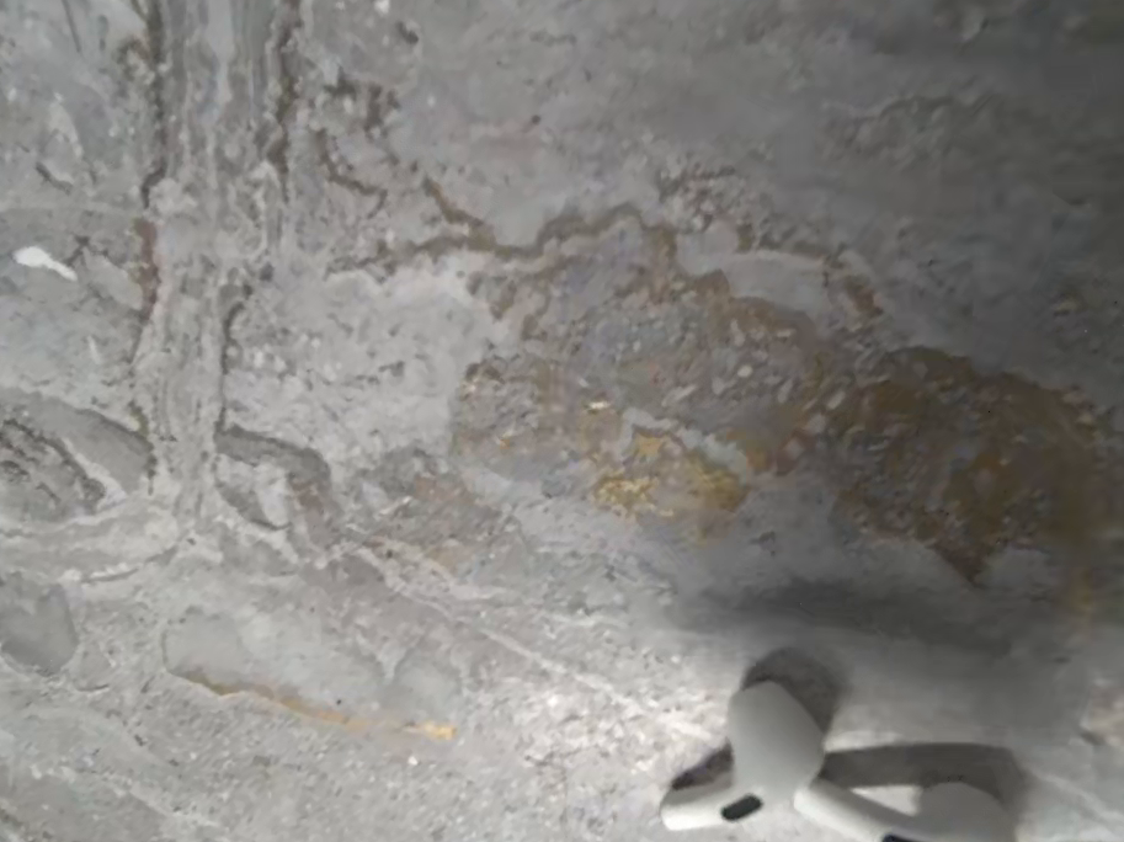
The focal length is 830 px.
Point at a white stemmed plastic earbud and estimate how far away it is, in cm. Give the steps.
Position in the image: (774, 734)
Endpoints: (714, 825), (798, 701)
Span in the image = sqrt((798 - 714)^2 + (825 - 701)^2) = 150 px
Physical span: about 2.4 cm
Distance = focal length * physical span / span in the image = 830 * 2.4 / 150 = 13.3 cm
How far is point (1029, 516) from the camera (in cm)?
11.4
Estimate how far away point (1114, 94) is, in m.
0.100
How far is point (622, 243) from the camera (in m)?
0.122
